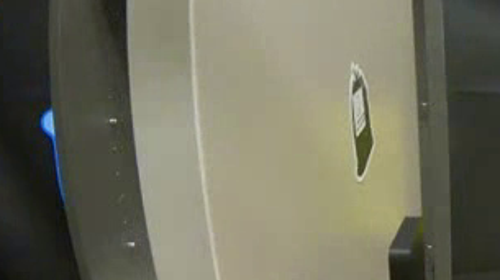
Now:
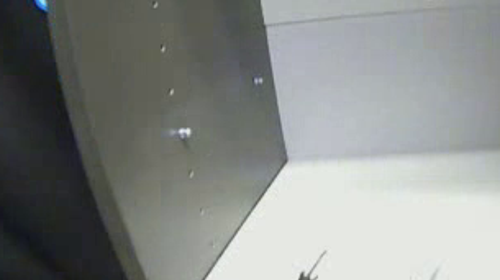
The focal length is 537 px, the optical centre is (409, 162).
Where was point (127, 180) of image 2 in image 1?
[92, 272]
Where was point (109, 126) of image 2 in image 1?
[85, 244]
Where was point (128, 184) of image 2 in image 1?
[93, 274]
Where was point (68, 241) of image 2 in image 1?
out of view
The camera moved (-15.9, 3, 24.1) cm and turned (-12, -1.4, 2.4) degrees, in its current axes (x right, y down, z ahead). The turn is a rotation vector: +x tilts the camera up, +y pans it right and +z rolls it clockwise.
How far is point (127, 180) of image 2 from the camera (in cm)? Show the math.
Same point in image 1: (92, 272)
Lens distortion: too large to triangulate
Depth: about 25.6 cm
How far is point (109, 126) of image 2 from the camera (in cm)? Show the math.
Same point in image 1: (85, 244)
Lens distortion: too large to triangulate
Depth: about 24.3 cm
